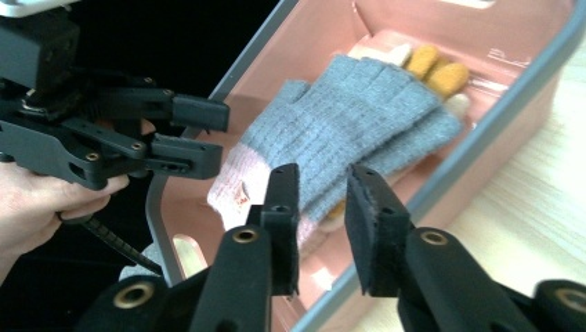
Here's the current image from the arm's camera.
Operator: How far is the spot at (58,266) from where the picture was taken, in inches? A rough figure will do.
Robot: 43
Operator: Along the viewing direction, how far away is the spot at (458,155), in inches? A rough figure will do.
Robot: 5
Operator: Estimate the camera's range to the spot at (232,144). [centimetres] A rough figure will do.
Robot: 28
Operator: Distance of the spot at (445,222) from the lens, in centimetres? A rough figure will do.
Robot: 18
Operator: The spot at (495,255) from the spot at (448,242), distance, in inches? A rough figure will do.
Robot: 6
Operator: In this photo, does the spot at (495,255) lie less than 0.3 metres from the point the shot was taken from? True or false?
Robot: true
